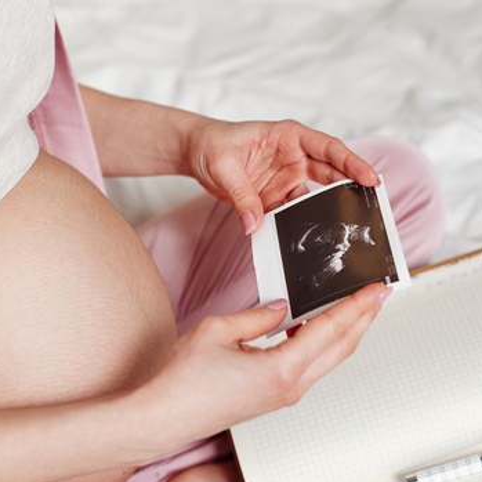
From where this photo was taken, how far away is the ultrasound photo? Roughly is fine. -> 0.79 m.
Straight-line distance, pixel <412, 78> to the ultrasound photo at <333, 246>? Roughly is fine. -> 0.44 m.
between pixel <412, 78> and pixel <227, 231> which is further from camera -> Pixel <412, 78>.
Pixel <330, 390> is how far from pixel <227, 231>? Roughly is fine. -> 0.16 m.
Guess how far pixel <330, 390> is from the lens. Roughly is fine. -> 0.85 m.
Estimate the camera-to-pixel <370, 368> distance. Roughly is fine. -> 0.85 m.
